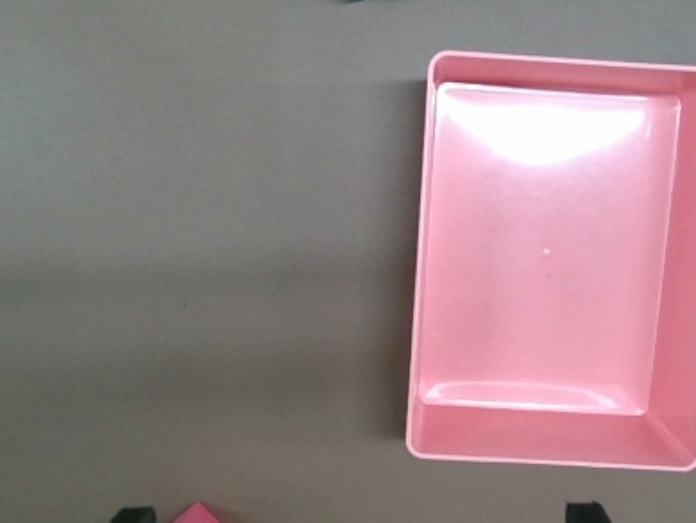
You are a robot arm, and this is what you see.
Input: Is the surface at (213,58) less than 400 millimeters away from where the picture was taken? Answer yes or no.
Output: no
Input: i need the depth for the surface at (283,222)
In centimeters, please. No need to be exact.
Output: about 65 centimeters
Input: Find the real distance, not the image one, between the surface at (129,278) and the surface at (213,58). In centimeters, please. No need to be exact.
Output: about 22 centimeters
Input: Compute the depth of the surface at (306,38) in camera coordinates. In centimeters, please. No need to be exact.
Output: about 62 centimeters
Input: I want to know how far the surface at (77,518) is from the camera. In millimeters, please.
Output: about 712 millimeters
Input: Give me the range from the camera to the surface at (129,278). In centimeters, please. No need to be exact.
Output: about 67 centimeters
